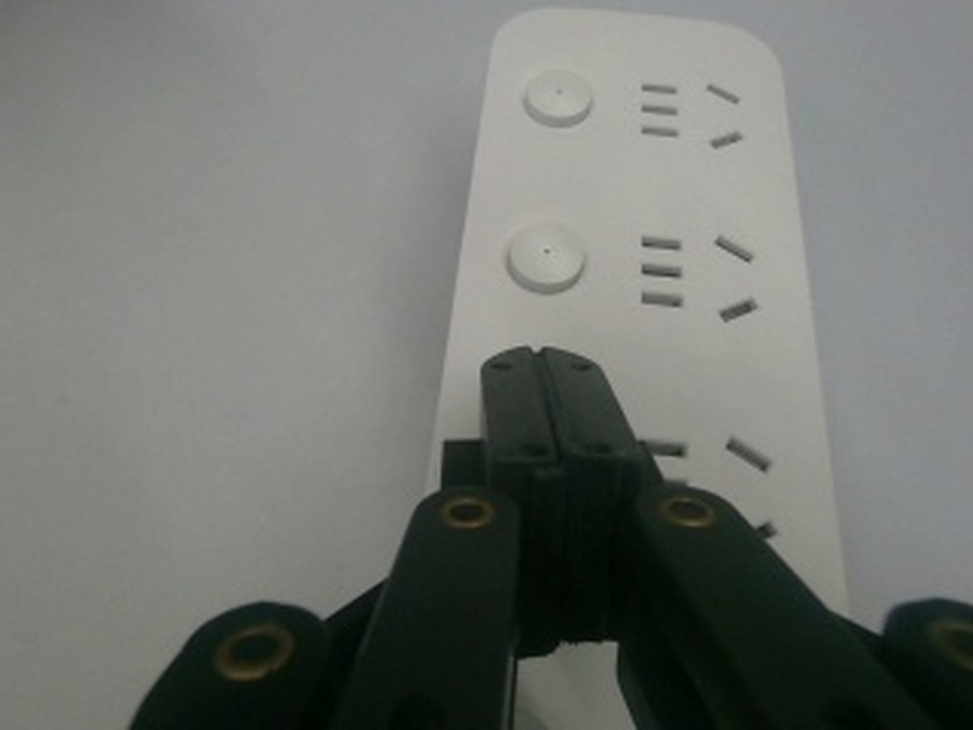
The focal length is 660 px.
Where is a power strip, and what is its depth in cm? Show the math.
Position in the image: (633, 257)
Edge pixels: (461, 271), (810, 321)
Span in pixels = sqrt((810 - 461)^2 + (321 - 271)^2) = 353 px
True span ≈ 6.5 cm
Distance from the camera = focal length * true span / span in pixels = 660 * 6.5 / 353 = 12.2 cm
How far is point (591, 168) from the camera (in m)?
0.137
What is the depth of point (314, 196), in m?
0.173
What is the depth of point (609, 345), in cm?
11.9
